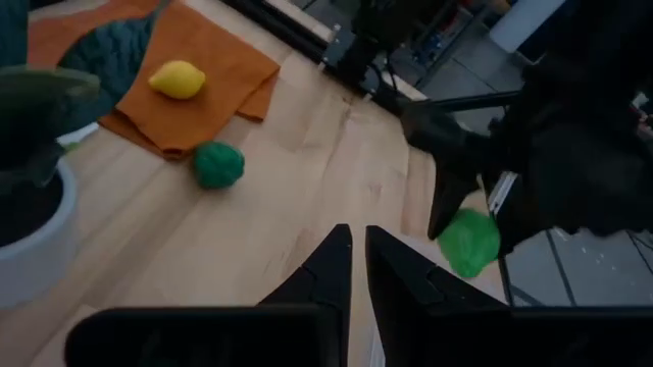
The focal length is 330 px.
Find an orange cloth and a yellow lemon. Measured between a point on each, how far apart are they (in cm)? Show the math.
Orange cloth: at (166, 123), depth: about 36.3 cm
Yellow lemon: at (178, 80), depth: about 37.6 cm
Gap across the image: about 5.3 cm
Depth gap = 37.6 - 36.3 = 1.3 cm
Distance = sqrt(gap across the image^2 + depth gap^2) = sqrt(5.3^2 + 1.3^2) = 5.5 cm
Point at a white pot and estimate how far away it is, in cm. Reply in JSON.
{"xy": [37, 258], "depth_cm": 19.6}
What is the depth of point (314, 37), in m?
0.665
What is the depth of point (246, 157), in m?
0.404
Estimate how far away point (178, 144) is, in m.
0.355
